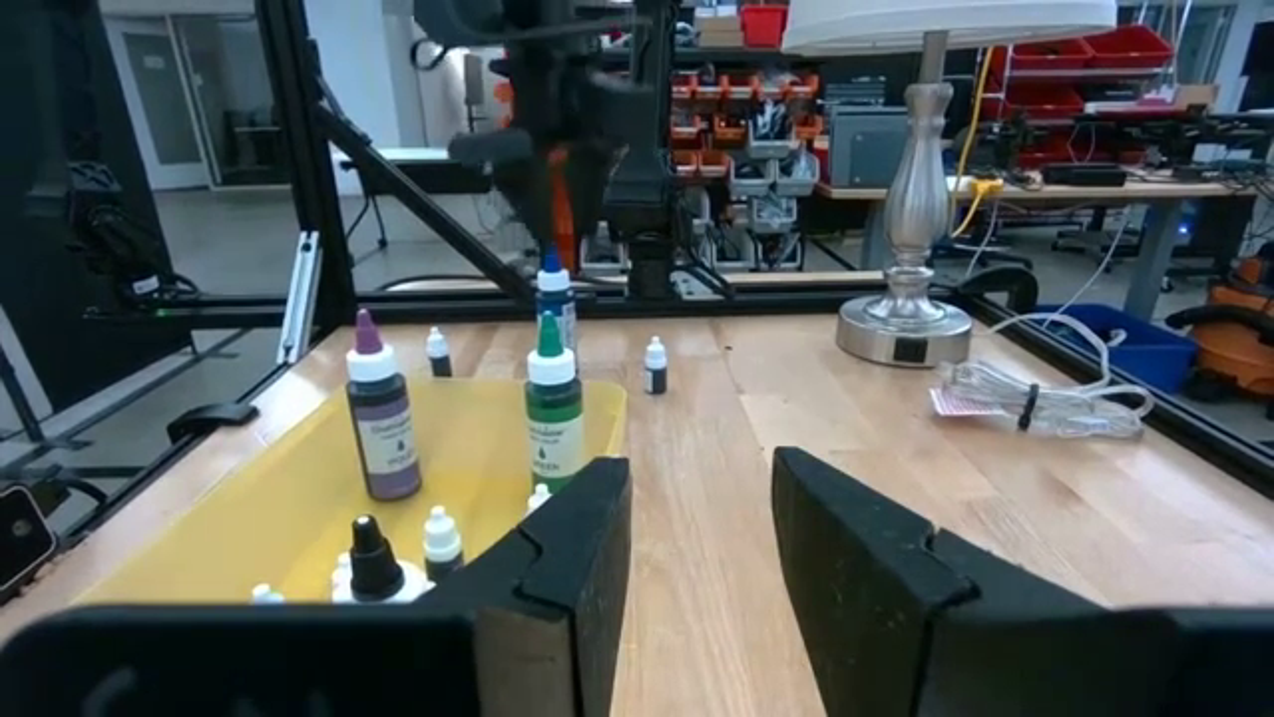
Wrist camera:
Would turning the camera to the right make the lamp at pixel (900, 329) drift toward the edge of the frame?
no
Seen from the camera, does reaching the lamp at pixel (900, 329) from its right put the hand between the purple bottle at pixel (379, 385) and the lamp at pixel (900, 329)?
no
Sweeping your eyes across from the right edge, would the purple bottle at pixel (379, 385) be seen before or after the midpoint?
after
